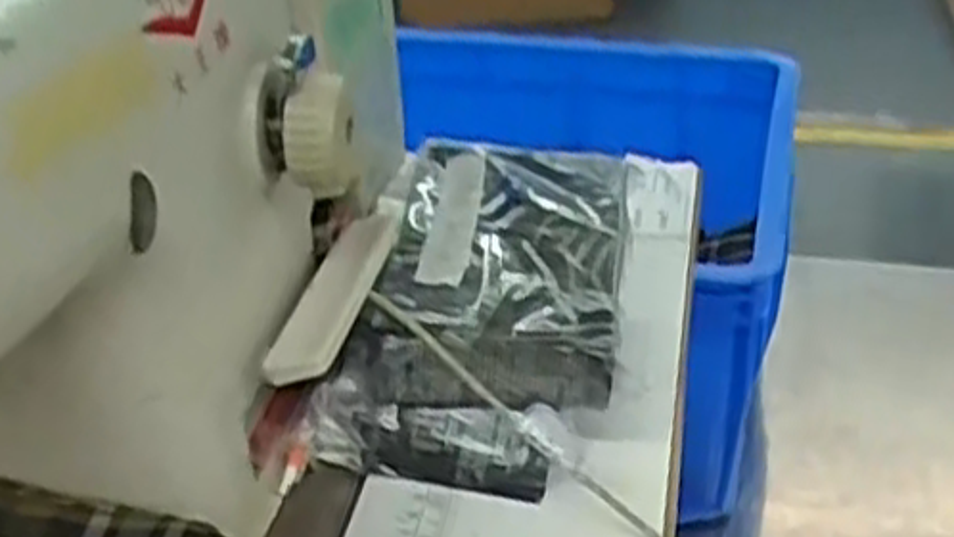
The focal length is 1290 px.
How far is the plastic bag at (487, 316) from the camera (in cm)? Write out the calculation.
Edge pixels: (463, 142), (463, 489)
Real size ≈ 14.4 cm
Apparent size = 489 − 142 = 347 px
Distance = focal length × real size ÷ apparent size = 1290 × 14.4 ÷ 347 = 53.5 cm
